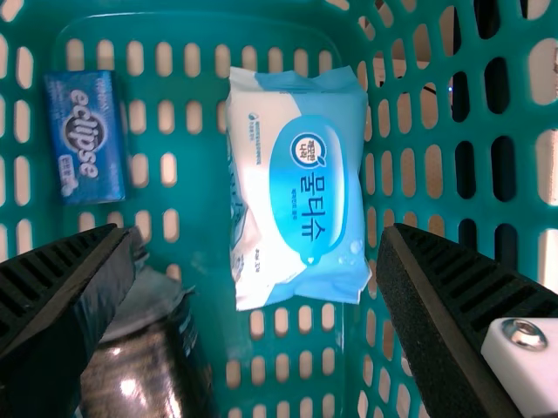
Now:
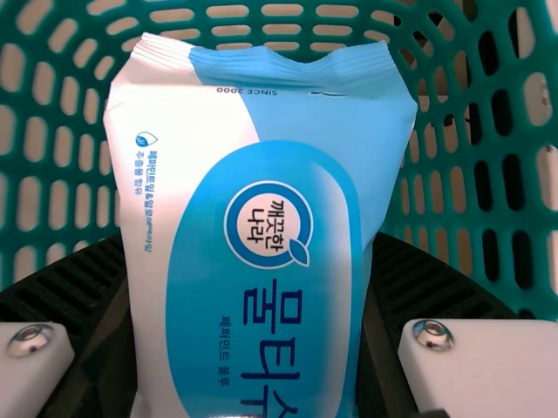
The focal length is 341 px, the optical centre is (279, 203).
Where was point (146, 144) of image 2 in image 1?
moved
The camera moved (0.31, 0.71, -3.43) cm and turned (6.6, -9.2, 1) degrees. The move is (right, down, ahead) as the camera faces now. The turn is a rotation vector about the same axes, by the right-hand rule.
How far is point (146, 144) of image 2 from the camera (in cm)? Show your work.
Match in image 1: it moved, so can't triangulate
Estimated depth ≈ 7.9 cm
